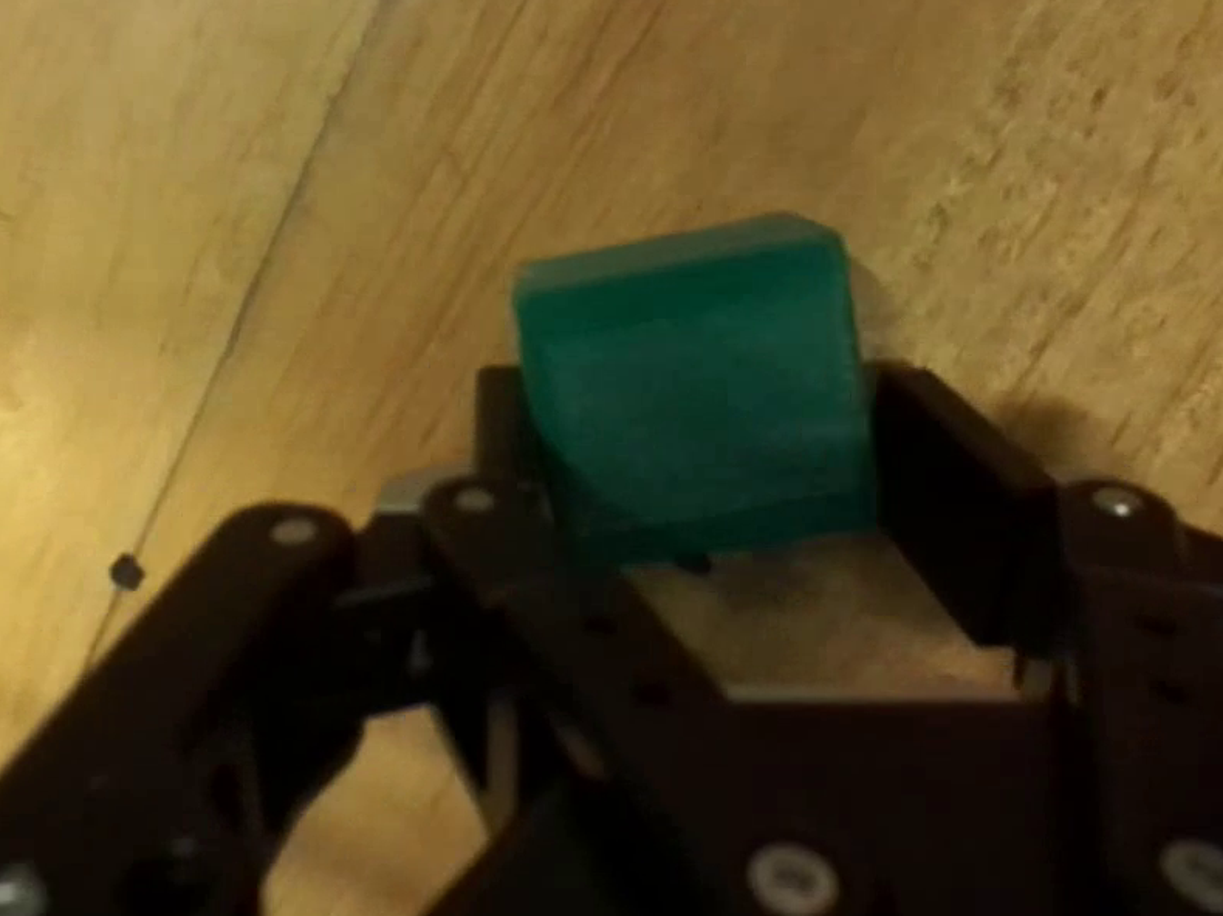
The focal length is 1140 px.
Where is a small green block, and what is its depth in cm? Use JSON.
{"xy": [695, 389], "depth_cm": 14.3}
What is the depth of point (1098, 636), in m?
0.093
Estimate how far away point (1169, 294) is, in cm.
16.6
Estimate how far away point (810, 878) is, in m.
0.067
